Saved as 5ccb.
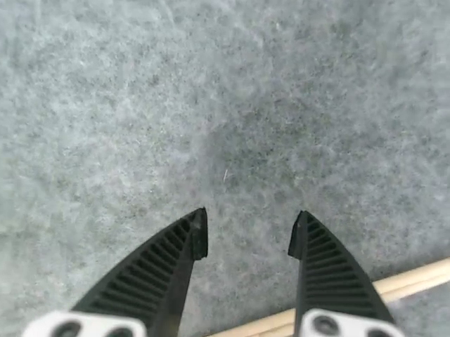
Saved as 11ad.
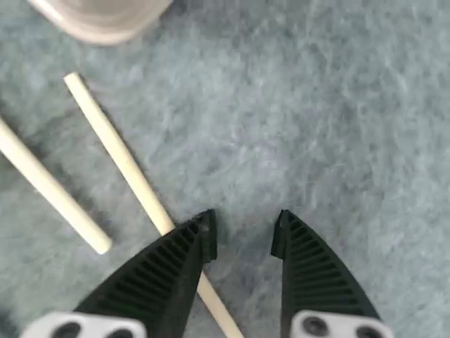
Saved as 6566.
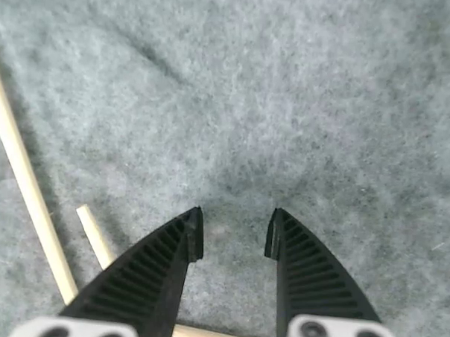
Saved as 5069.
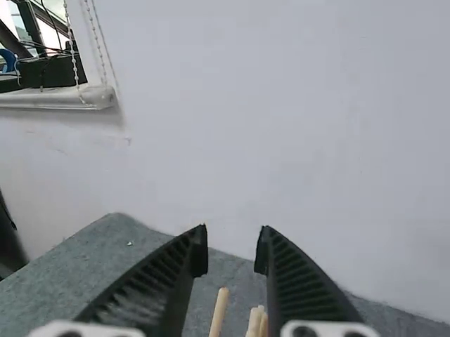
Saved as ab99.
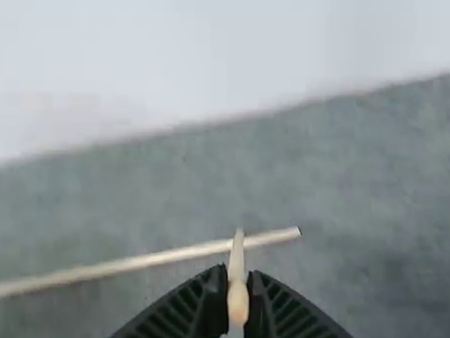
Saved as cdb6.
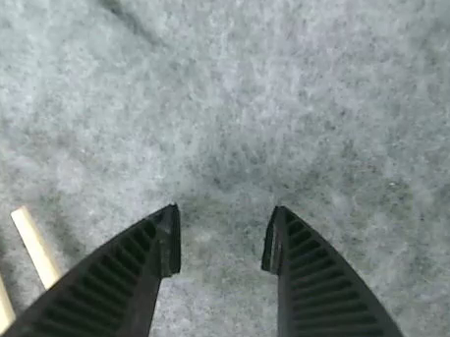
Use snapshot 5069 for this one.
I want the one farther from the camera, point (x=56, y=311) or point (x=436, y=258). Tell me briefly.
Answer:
The farther one is point (x=56, y=311).
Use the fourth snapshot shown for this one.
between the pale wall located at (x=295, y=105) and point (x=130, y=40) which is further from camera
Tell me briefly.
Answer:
I think point (x=130, y=40).
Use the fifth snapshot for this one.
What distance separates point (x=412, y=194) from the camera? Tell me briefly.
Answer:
27.0 cm or so.
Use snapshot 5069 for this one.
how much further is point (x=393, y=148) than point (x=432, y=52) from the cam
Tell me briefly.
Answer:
Point (x=393, y=148) is farther by 5.0 cm.
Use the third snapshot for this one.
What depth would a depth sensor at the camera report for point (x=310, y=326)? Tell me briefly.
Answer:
Close to 7.5 cm.
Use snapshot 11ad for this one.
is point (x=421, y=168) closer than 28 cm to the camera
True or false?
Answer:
True
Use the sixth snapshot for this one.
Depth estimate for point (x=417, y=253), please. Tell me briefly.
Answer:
Approximately 14.1 cm.
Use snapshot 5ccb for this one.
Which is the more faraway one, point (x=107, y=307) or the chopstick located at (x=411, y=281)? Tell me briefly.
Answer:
I'd go with the chopstick located at (x=411, y=281).
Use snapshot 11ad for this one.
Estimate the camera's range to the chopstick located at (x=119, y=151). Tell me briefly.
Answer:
The depth is 11.2 cm.
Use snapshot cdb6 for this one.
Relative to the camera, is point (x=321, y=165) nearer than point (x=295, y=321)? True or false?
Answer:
False
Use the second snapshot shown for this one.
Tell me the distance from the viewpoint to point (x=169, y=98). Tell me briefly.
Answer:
Estimated at 11.7 cm.
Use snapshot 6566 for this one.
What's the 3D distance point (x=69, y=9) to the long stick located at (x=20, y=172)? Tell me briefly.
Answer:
It's about 5.9 cm.
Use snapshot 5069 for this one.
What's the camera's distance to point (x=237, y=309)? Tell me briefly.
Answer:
I'd estimate 44.4 cm.
